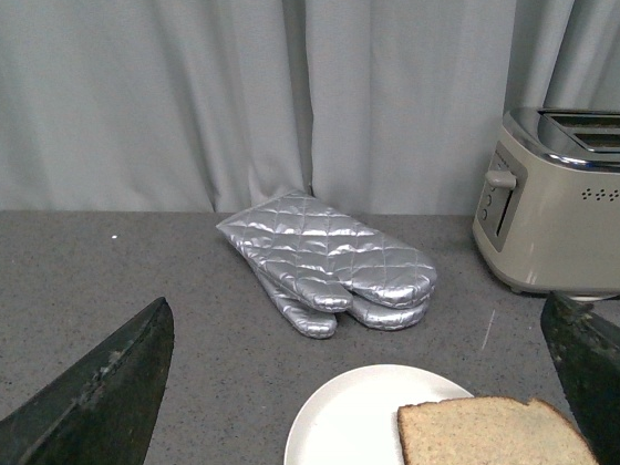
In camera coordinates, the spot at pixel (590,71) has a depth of 0.58 m.
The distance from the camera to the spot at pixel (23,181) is 0.65 m.
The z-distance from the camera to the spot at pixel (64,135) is 0.62 m.
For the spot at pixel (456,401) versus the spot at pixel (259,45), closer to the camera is the spot at pixel (456,401).
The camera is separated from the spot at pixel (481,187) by 0.67 m.
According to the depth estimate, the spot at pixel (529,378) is 0.44 m from the camera.
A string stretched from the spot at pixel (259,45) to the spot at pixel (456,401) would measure 0.44 m.
